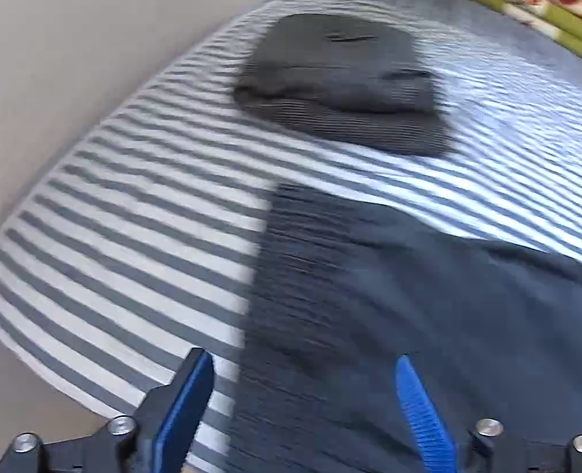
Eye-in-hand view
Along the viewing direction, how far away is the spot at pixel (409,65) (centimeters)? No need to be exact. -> The spot at pixel (409,65) sits about 41cm away.
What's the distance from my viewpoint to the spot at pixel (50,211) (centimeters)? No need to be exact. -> Roughly 29cm from the viewpoint.
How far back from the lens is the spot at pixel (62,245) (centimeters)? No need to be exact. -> The depth is 27cm.
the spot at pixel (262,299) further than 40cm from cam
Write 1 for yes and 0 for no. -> 0
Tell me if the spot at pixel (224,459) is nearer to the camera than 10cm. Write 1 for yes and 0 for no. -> 0
